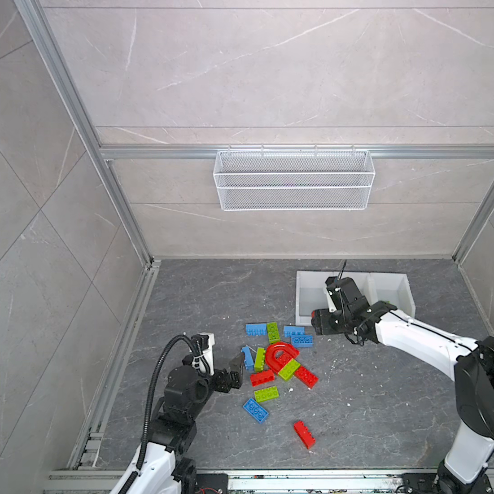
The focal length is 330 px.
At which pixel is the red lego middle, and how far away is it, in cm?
(309, 378), 91.5 cm
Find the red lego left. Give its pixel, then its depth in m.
(264, 376), 0.919 m
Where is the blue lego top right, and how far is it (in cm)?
(299, 341), 98.7 cm
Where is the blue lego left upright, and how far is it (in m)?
(249, 362), 0.932 m
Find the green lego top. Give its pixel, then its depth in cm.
(273, 328), 101.7 cm
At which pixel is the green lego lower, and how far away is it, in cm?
(273, 391), 89.9 cm
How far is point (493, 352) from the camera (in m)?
0.49
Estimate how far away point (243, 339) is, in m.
1.01
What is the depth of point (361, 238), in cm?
120.1
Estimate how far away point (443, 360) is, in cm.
52.7
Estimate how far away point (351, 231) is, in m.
1.19
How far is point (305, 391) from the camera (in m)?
0.91
